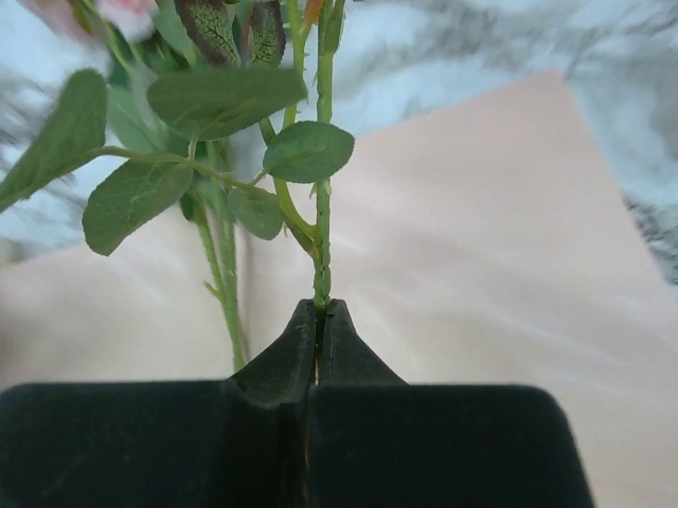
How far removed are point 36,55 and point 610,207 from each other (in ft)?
1.419

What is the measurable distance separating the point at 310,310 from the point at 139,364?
21.8 cm

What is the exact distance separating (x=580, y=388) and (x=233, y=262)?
23.7cm

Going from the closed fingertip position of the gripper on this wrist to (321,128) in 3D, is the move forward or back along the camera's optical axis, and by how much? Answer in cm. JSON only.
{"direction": "back", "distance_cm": 3.7}

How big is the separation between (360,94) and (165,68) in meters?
0.126

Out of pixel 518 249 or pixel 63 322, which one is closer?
pixel 518 249

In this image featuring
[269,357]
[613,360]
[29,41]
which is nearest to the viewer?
[269,357]

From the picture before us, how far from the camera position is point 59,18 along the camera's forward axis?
28.7 centimetres

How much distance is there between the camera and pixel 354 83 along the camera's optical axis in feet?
0.947

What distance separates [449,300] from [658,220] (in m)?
0.140

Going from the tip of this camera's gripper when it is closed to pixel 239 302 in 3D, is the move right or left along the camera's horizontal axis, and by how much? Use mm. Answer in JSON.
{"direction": "left", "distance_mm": 64}

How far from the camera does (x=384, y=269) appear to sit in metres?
0.279

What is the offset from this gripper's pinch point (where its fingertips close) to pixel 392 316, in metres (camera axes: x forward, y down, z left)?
(0.127, 0.021, -0.040)

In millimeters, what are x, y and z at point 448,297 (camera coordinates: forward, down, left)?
(272, 27, -70)

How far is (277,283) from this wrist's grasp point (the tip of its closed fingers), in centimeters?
14.0

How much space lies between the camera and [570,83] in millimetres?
272

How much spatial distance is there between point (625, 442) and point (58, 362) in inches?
15.31

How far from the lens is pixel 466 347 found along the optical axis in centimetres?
26.9

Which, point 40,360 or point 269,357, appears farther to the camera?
point 40,360

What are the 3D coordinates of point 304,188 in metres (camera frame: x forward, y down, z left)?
(0.286, -0.046, 0.026)

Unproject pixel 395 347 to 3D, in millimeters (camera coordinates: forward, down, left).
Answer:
(275, 60, -35)

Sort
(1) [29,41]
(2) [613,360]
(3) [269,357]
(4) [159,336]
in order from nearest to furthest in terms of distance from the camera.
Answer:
(3) [269,357] → (2) [613,360] → (4) [159,336] → (1) [29,41]

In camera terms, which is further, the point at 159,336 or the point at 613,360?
the point at 159,336

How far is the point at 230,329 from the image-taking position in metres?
0.277

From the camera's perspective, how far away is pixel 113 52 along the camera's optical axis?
28.6cm

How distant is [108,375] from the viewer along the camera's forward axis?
0.296 metres

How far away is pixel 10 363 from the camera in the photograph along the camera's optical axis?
307mm
